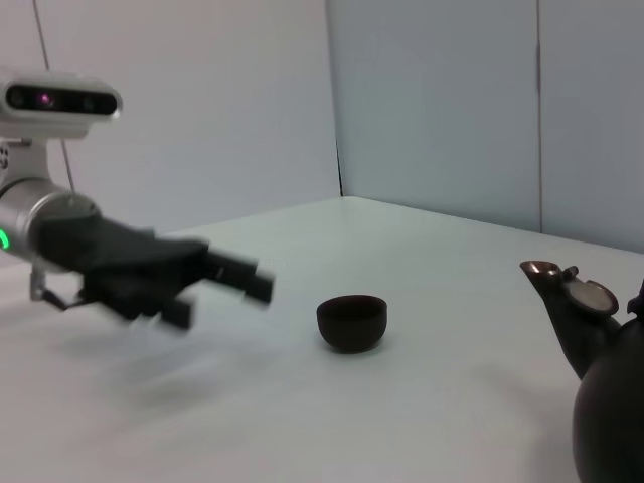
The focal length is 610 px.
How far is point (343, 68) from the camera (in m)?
0.927
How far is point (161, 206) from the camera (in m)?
0.848
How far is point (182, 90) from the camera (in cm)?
83.3
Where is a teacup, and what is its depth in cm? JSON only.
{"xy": [352, 322], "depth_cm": 41.7}
